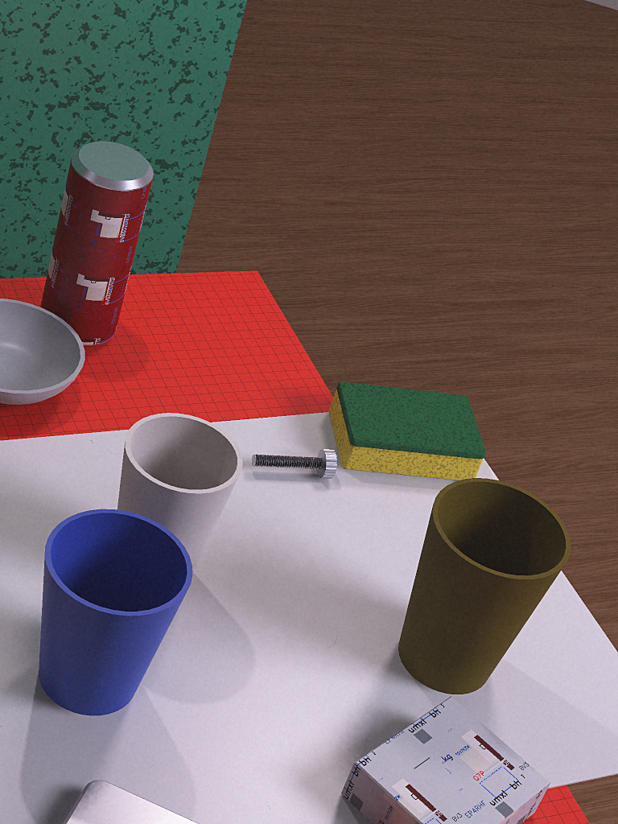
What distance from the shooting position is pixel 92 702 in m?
0.96

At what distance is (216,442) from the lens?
1.04m

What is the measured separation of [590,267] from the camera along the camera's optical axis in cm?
284.4

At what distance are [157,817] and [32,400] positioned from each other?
31.7 cm

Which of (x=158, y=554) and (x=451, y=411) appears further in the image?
(x=451, y=411)

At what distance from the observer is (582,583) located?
225.0 cm

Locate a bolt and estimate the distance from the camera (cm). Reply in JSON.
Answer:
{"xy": [319, 463], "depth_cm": 116.5}

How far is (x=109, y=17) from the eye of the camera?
4.320 ft

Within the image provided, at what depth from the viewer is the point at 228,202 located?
2718 mm

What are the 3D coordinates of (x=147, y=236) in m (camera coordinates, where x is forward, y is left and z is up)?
(1.468, 0.131, 0.143)

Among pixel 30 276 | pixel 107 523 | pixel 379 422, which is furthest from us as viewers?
pixel 30 276

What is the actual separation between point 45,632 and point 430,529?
8.62 inches

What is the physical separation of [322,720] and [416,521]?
0.639 feet

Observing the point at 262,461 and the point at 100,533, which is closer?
the point at 100,533

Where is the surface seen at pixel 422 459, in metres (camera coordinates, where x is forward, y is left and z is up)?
(1.188, -0.075, -0.031)

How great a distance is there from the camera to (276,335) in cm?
128.4

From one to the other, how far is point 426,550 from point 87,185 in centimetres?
32.5

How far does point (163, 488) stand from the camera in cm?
98.5

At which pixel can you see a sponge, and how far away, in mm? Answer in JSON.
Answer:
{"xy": [405, 431], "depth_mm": 1189}
